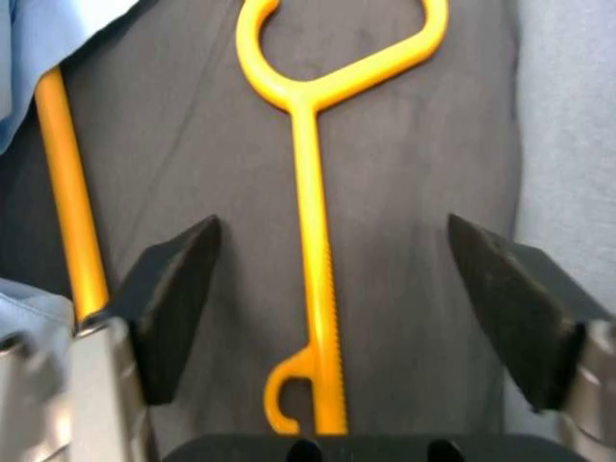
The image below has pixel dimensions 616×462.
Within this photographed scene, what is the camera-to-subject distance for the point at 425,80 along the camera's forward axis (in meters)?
0.150

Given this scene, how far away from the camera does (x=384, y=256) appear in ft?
0.451

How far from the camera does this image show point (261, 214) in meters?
0.138

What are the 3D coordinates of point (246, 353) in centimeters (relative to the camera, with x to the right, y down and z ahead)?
(-2.5, 3.7, 13.0)

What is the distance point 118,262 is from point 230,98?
0.241ft

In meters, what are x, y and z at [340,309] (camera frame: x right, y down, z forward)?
(0.014, 0.024, 0.134)

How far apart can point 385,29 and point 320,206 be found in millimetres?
77

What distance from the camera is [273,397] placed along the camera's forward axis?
4.85 inches

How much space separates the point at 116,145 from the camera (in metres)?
0.143

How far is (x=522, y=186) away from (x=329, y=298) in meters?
0.100

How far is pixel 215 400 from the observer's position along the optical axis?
0.126 m

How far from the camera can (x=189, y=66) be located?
0.148 metres

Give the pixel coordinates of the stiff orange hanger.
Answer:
[308, 184]

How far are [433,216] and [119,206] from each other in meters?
0.139

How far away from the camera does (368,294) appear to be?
0.444ft
